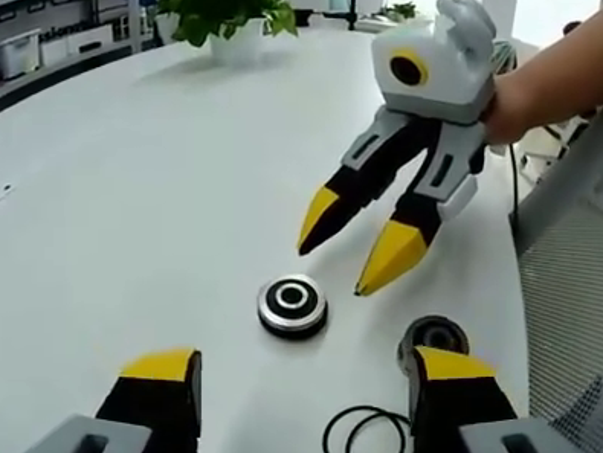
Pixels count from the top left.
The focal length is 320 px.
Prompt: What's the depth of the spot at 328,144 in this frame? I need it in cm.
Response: 40.0 centimeters.

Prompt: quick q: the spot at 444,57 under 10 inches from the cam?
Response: yep

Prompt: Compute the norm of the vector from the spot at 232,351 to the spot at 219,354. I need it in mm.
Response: approx 9 millimeters

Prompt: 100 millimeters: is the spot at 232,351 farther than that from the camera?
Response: yep

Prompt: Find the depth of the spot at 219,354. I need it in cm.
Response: I'd say 18.4 centimeters.

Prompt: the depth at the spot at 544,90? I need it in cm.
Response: 19.9 centimeters.

